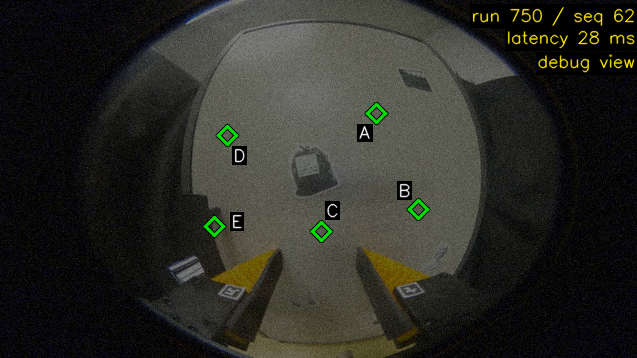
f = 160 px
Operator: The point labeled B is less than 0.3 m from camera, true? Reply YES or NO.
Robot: YES.
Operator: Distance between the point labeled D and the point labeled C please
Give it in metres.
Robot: 0.143 m.
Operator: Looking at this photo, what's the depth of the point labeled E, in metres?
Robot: 0.138 m.
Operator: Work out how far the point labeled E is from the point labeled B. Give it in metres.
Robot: 0.210 m.
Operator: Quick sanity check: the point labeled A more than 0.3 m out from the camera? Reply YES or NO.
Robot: NO.
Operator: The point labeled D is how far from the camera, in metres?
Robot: 0.138 m.
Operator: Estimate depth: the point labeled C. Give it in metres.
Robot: 0.141 m.
